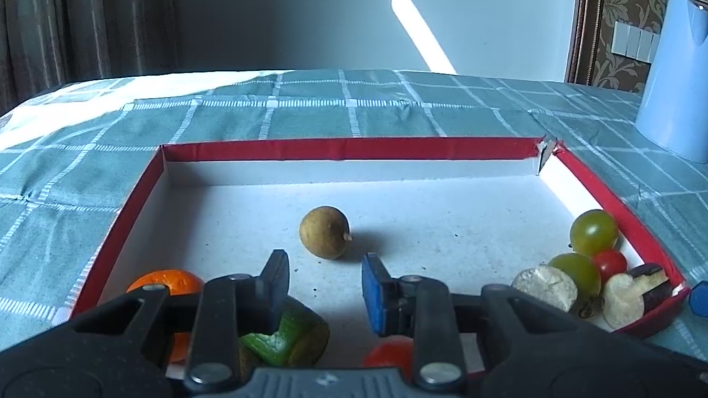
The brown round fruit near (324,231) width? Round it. 3 cm
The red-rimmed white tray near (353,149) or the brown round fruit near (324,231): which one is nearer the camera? The brown round fruit
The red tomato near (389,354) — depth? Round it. 14 cm
